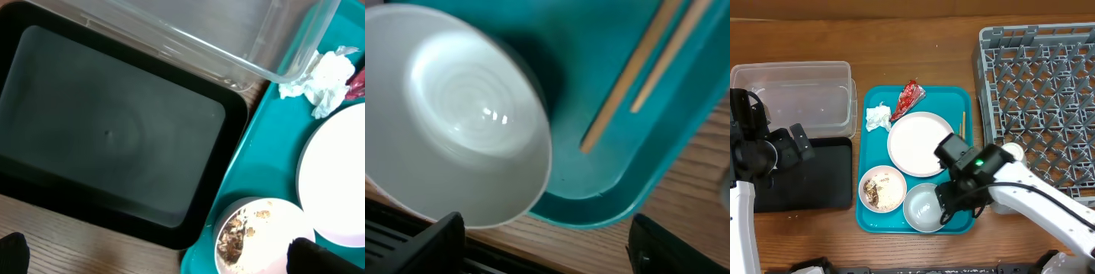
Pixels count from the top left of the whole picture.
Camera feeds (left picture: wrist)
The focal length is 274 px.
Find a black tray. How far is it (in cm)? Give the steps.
Pixel: (100, 144)
Endpoints: (71, 216), (128, 48)
Size in pixels = √((128 - 71)² + (216 - 48)²) = 177 px
Physical size ≈ 19.6 cm
Depth = focal length · physical size / size in pixels = 274 · 19.6 / 177 = 30.3 cm
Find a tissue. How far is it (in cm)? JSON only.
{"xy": [325, 76], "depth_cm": 31.1}
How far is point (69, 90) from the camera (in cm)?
30.6
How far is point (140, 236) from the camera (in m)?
0.304
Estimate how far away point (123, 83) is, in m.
0.312
